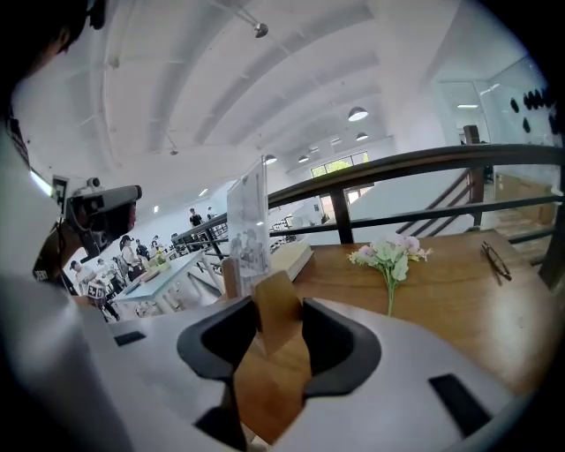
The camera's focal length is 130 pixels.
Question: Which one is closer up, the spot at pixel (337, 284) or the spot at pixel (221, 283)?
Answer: the spot at pixel (337, 284)

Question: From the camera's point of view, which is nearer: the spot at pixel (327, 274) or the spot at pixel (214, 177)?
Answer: the spot at pixel (327, 274)

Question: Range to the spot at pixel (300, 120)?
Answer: 13.4 ft

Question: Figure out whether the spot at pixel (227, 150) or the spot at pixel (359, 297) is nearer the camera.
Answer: the spot at pixel (359, 297)

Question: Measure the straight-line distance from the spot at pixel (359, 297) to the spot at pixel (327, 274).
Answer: 0.4 ft

